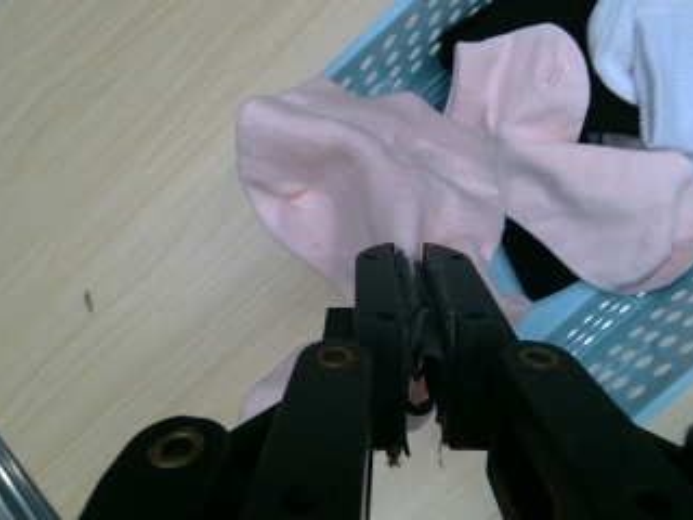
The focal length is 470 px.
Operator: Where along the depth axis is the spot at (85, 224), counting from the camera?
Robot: The camera is separated from the spot at (85, 224) by 33.2 centimeters.
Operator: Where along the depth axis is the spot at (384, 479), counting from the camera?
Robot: The camera is separated from the spot at (384, 479) by 29.1 centimeters.
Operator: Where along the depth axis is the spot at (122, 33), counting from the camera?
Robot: The camera is separated from the spot at (122, 33) by 33.3 centimeters.
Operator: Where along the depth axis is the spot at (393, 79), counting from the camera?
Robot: The camera is separated from the spot at (393, 79) by 26.6 centimeters.
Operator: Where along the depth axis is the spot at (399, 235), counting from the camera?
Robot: The camera is separated from the spot at (399, 235) by 12.7 centimeters.
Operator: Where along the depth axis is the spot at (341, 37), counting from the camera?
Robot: The camera is separated from the spot at (341, 37) by 30.6 centimeters.
